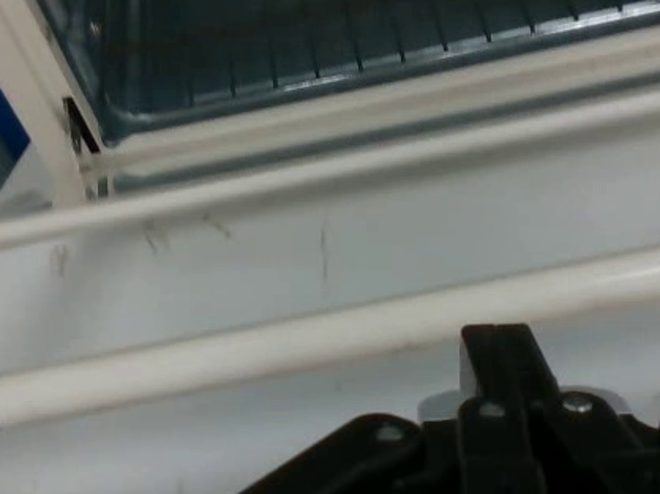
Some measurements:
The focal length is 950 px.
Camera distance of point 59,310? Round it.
21 inches
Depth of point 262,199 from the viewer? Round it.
22 inches
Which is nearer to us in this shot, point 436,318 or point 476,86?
Point 436,318
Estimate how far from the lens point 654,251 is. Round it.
10 inches
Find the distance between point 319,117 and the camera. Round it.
21 inches
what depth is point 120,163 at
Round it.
21 inches
